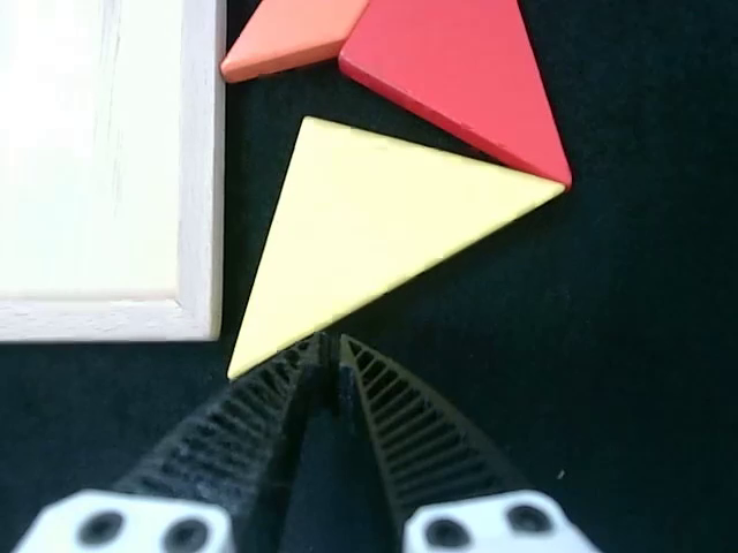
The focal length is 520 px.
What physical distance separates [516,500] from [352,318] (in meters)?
0.069

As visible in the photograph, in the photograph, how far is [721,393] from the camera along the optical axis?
0.134m

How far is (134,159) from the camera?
142 mm

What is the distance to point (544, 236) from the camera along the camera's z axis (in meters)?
0.138

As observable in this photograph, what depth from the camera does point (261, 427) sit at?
97 mm

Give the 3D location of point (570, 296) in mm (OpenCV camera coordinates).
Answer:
(54, 7, 137)

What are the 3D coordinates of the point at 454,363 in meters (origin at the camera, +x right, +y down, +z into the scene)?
(0.024, 0.025, 0.137)

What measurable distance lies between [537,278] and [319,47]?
0.275 ft

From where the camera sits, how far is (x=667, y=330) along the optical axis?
136 mm

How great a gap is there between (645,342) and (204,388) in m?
0.115

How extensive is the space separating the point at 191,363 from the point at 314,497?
47 mm

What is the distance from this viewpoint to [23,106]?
14.6cm

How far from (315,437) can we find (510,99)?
101 mm

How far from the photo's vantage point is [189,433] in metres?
0.094

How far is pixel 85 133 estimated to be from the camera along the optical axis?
0.472ft

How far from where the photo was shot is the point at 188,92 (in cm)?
14.3

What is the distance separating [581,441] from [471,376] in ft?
0.105

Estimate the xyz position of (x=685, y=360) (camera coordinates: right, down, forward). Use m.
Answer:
(0.083, 0.023, 0.135)
